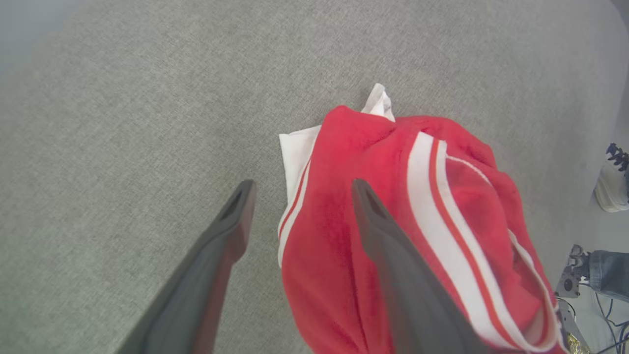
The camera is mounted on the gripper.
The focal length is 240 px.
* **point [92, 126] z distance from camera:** 15.9 centimeters
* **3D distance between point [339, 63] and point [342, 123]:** 6.9 centimeters
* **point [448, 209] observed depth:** 10.9 centimeters
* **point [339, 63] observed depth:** 18.8 centimeters
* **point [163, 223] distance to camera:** 15.3 centimeters
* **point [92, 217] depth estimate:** 14.9 centimeters
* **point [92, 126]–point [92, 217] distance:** 6.1 centimeters
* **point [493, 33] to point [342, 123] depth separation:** 7.6 centimeters
